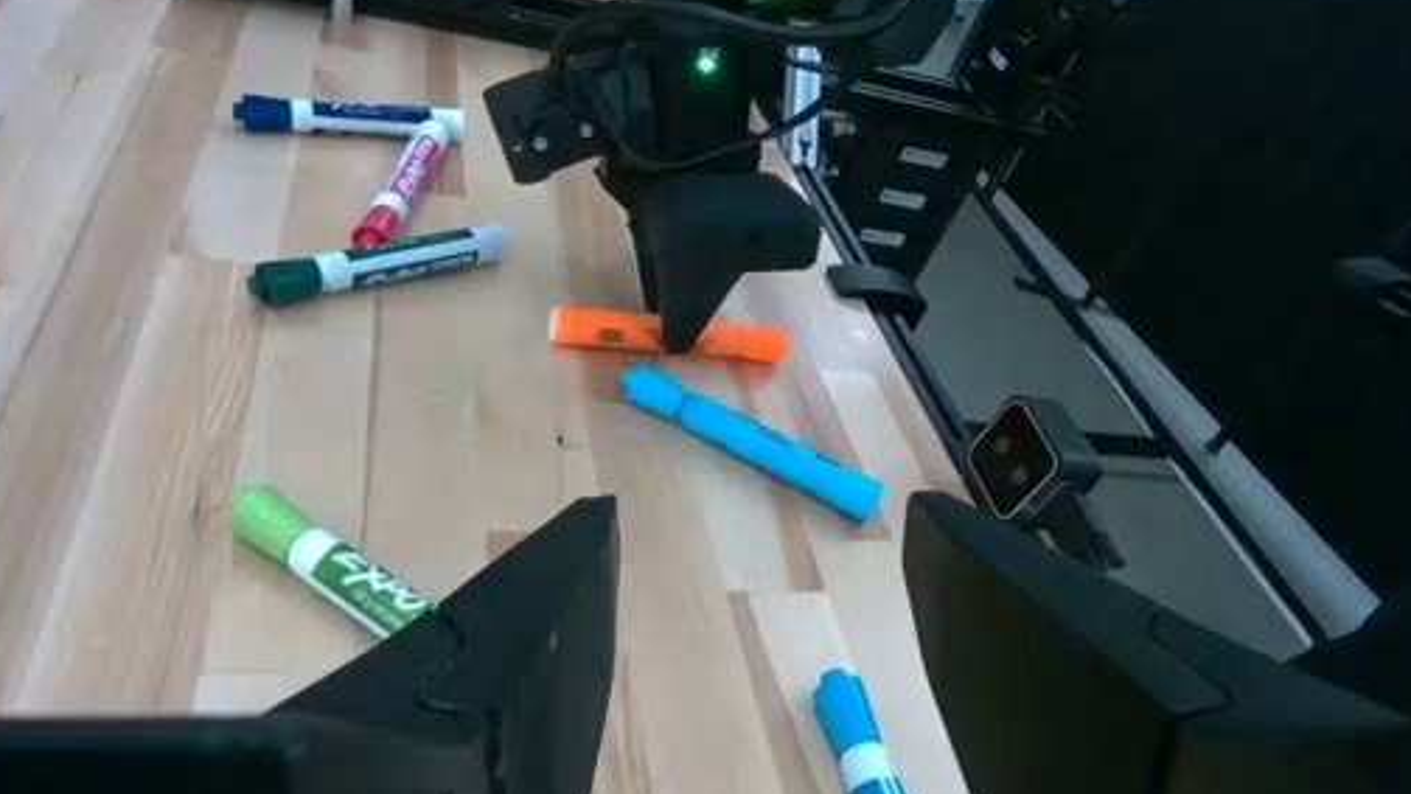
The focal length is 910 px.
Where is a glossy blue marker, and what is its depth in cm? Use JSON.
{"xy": [834, 483], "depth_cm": 38.9}
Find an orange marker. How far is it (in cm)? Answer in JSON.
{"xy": [584, 329], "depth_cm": 42.3}
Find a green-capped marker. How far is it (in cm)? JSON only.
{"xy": [273, 526], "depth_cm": 29.4}
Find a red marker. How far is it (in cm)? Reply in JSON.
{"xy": [430, 144], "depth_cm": 49.5}
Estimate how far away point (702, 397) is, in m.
0.404
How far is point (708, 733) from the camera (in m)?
0.304
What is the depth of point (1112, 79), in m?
2.368
